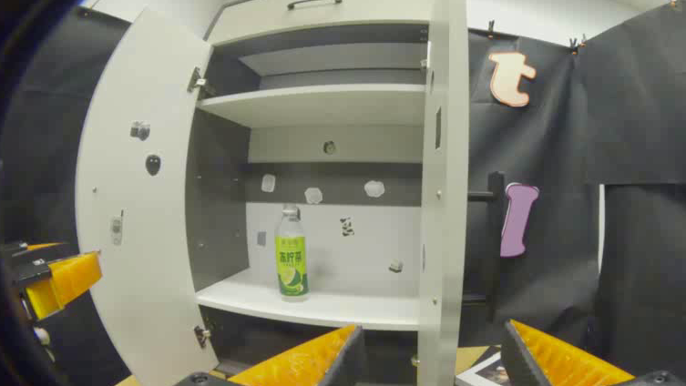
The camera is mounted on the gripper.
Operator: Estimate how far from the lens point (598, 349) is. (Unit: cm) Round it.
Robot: The range from the camera to point (598, 349) is 61 centimeters.
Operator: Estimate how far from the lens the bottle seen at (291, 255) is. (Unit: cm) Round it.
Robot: The range from the camera to the bottle seen at (291, 255) is 57 centimeters.
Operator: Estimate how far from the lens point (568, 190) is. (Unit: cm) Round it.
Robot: The range from the camera to point (568, 190) is 82 centimeters.
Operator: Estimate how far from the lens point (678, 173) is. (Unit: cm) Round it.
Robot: The range from the camera to point (678, 173) is 37 centimeters.
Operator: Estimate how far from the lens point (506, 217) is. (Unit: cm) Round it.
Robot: The range from the camera to point (506, 217) is 88 centimeters.
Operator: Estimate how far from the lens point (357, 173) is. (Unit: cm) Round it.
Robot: The range from the camera to point (357, 173) is 75 centimeters.
